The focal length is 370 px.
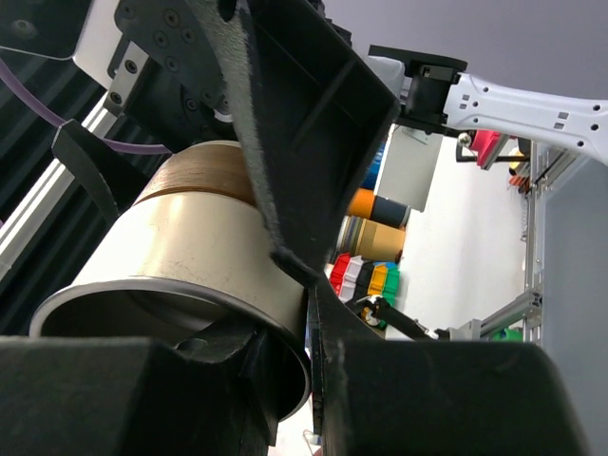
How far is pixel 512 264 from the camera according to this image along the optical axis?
2.190 metres

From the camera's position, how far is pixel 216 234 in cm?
9.8

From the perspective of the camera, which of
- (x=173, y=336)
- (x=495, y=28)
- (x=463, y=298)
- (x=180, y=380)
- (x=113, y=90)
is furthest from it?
(x=463, y=298)

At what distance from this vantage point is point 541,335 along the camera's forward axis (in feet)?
2.339

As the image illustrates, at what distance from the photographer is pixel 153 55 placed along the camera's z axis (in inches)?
5.97

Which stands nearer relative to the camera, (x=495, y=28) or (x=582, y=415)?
(x=582, y=415)

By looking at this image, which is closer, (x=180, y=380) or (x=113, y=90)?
(x=180, y=380)

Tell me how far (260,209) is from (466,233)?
2578mm

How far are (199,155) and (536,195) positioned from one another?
98.4cm

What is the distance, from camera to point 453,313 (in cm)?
212.0

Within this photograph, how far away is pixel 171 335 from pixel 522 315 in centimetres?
83.3

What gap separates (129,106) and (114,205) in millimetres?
47

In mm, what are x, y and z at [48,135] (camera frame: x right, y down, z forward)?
(-1489, -514, 2096)

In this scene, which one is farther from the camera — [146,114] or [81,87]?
[81,87]

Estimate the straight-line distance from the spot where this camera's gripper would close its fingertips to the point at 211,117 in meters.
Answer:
0.087

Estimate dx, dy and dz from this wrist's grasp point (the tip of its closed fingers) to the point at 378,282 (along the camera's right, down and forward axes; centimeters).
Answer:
(41.9, 33.0, 214.5)

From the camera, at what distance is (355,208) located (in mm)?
2747

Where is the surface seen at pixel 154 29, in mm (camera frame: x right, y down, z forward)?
(-62, -77, 145)

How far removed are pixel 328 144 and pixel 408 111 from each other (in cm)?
39.5

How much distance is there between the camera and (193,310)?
0.140 metres

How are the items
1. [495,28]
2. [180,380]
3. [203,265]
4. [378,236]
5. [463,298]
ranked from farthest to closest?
1. [378,236]
2. [463,298]
3. [495,28]
4. [203,265]
5. [180,380]

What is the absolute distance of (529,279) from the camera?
822mm

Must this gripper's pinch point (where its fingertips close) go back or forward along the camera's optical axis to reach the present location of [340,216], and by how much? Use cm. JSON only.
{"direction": "back", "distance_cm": 4.4}

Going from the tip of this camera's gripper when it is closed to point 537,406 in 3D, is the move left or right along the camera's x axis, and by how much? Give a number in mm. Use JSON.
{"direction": "right", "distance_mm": 24}

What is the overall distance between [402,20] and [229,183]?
62.9cm

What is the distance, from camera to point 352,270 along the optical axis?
89.35 inches

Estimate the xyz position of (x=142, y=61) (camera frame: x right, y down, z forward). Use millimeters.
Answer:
(-73, -72, 161)
